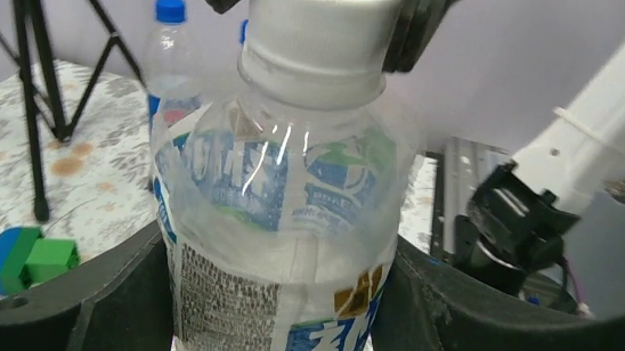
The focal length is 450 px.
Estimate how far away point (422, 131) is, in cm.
73.3
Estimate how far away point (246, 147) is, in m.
0.091
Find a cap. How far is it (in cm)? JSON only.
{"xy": [323, 10], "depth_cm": 7.5}
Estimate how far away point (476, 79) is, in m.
0.663
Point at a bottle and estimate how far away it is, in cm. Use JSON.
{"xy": [287, 181], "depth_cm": 8.9}
